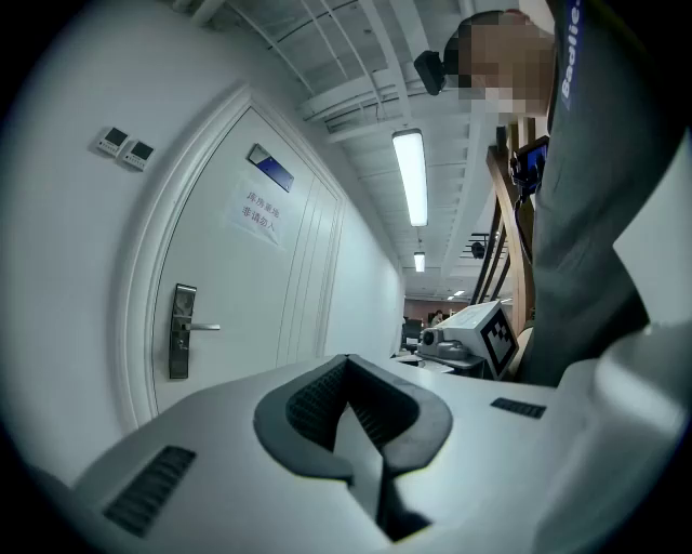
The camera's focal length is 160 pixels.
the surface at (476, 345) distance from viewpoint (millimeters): 129
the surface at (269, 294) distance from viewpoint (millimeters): 759
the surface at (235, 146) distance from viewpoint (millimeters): 517
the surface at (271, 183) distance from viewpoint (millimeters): 722
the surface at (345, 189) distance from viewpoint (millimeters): 1445
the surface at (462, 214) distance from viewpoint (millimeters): 1653
